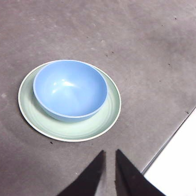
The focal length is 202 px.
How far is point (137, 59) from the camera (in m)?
0.554
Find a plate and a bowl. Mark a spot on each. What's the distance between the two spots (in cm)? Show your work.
Plate: at (107, 117), depth ≈ 41.7 cm
Bowl: at (70, 89), depth ≈ 44.2 cm
Gap in the image plane ≈ 10.1 cm
Depth gap = 44.2 - 41.7 = 2.5 cm
Straight-line distance = √(gap in the image plane² + depth gap²) = √(10.1² + 2.5²) = 10.4 cm
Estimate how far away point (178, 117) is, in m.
0.474
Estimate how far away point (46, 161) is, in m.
0.347
